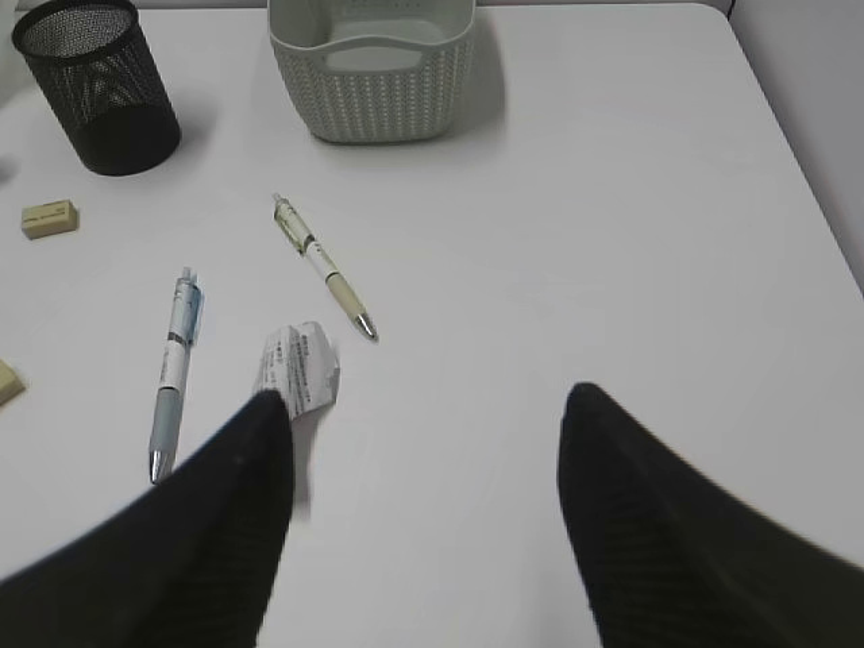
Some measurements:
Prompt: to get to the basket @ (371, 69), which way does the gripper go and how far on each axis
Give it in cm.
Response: 3.0 left, then 2.9 up, then 37.3 forward

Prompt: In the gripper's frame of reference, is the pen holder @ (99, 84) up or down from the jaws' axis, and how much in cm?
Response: 2.0 up

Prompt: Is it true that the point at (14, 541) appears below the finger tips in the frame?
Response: Yes.

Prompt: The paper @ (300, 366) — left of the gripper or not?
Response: Yes.

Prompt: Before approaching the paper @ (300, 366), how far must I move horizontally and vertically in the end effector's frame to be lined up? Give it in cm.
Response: 6.6 left, then 10.9 down

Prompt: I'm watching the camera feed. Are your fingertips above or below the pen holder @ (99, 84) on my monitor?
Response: Below.

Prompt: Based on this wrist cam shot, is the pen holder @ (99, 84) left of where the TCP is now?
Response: Yes.

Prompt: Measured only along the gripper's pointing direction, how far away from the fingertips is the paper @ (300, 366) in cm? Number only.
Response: 21.5

